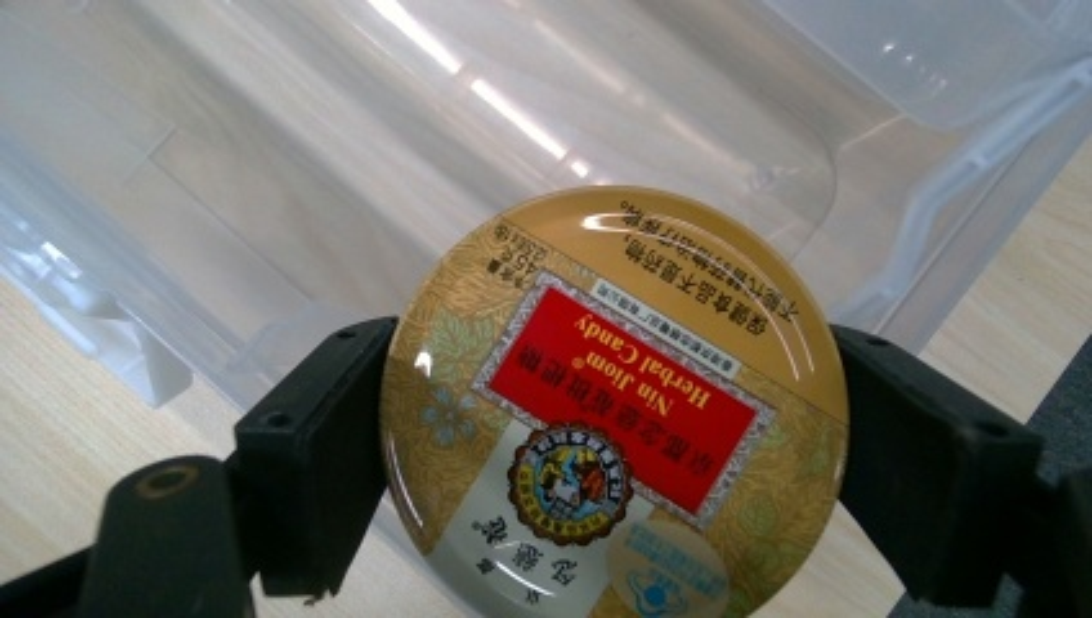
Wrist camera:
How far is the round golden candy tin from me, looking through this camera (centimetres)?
7.8 centimetres.

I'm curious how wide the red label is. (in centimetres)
1.3 centimetres.

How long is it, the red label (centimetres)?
3.4 centimetres.

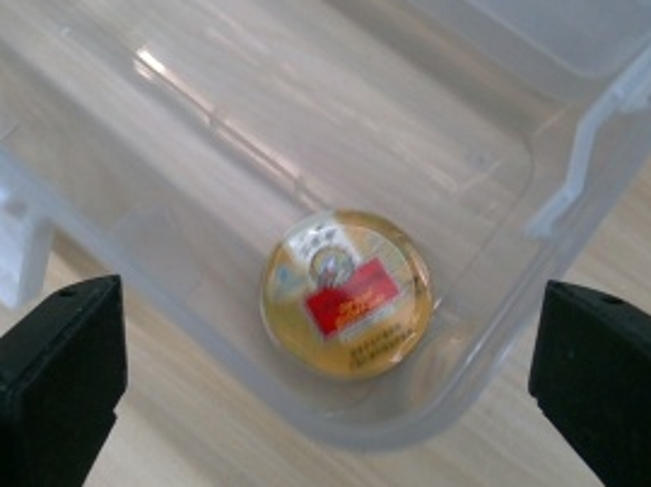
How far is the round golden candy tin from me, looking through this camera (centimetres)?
20.4 centimetres.

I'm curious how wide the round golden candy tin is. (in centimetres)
6.6 centimetres.

